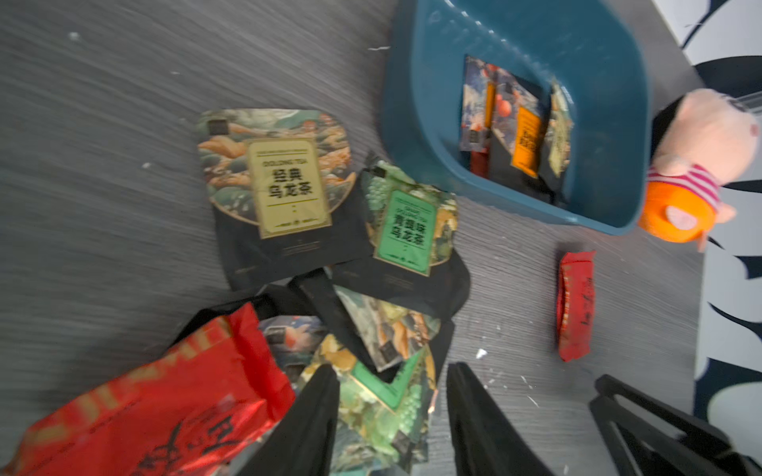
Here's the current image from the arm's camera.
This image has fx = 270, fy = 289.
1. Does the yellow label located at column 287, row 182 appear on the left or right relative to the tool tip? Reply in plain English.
Left for the yellow label located at column 287, row 182.
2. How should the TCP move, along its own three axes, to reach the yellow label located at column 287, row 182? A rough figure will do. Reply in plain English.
The fingertips will meet the yellow label located at column 287, row 182 after a gripper-frame move of 54 millimeters to the left, 44 millimeters up and 80 millimeters forward.
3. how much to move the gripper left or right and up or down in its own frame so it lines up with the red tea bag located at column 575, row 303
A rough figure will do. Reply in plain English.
Aligning the claw with the red tea bag located at column 575, row 303 in the gripper's frame takes 194 millimeters to the right and 97 millimeters down.
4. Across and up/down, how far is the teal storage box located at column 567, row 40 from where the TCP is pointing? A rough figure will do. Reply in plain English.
About 159 millimeters to the right and 122 millimeters up.
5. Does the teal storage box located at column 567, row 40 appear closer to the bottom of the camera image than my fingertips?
No.
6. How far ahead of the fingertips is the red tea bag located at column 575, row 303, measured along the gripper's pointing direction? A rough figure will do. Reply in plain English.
Still 149 millimeters.
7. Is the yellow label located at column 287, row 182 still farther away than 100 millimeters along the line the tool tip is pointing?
no
